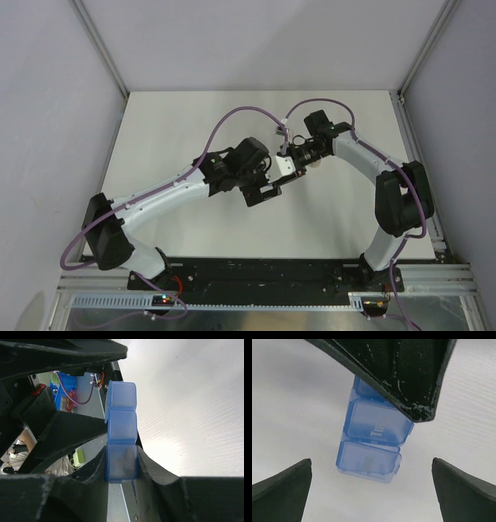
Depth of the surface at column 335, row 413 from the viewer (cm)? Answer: 32.1 centimetres
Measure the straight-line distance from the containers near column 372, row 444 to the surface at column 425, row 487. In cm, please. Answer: 21.6 centimetres
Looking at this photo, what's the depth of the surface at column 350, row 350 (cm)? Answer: 8.3 centimetres
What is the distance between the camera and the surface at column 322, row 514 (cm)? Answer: 37.8 centimetres
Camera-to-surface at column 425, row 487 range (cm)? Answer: 30.9 centimetres
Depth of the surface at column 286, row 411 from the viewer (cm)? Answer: 34.5 centimetres
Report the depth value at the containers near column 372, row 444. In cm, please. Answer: 12.5 centimetres
